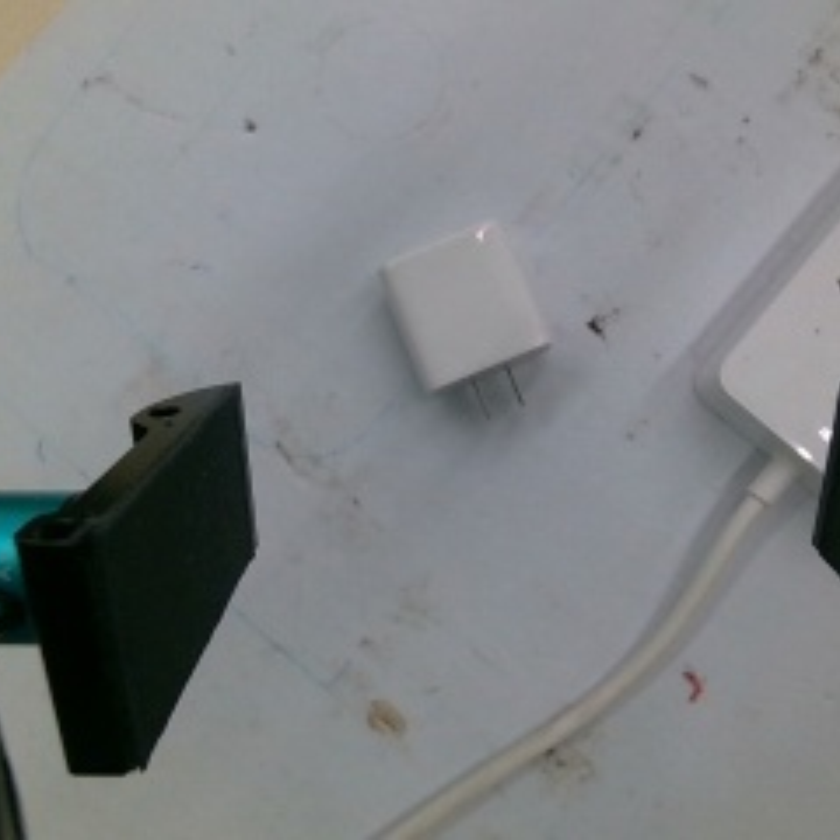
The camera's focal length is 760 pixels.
- Can you estimate how wide the small white plug adapter at 467,313 actually is? A rough figure will do. Spell it out.
- forty-six millimetres
- What's the camera's distance to the small white plug adapter at 467,313? A rough figure will do. Spell it out.
- two hundred sixty-three millimetres
